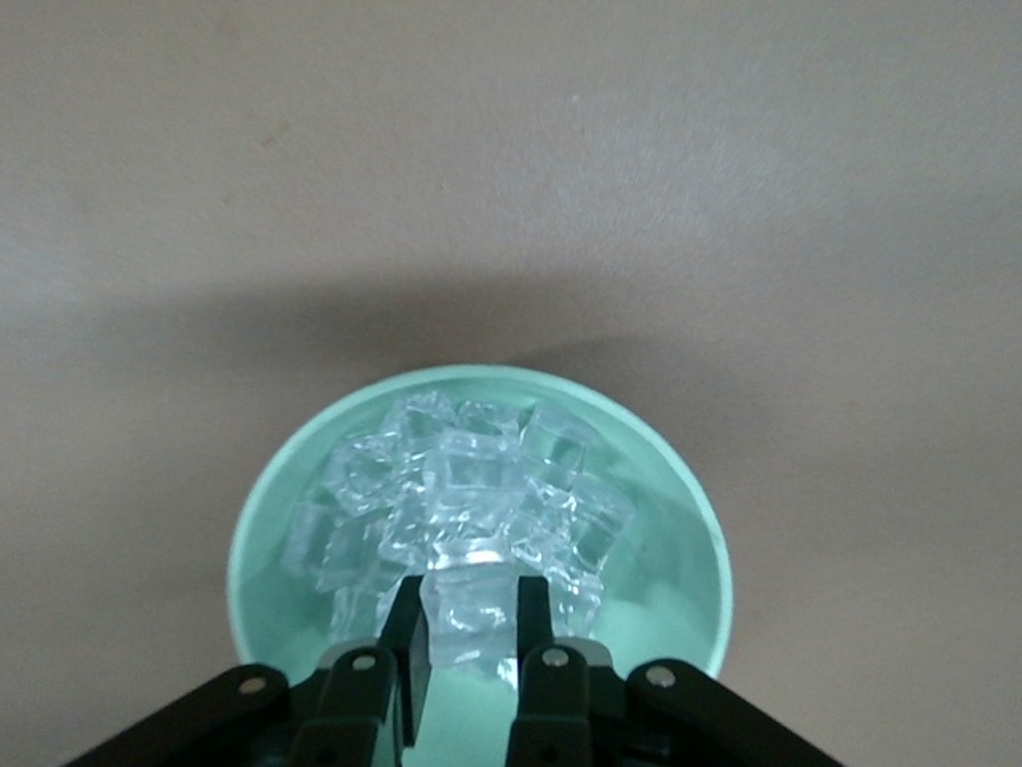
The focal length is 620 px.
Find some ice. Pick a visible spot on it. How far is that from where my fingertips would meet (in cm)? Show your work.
Where the fingertips would meet: at (473, 611), depth ≈ 16.4 cm
Ice: at (554, 438), depth ≈ 18.4 cm
Ahead = object depth - fingertip depth = 18.4 - 16.4 = 2.0 cm
Right of the fingertips ≈ 2.3 cm
Down from the fingertips ≈ -4.4 cm
Total distance = √(ahead² + right² + down²) = √(2.0² + 2.3² + (-4.4)²) = 5.4 cm
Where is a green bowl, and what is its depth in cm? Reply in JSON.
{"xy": [668, 600], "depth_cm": 18.2}
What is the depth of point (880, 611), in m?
0.222
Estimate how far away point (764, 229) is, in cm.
19.4
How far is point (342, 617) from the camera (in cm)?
19.2
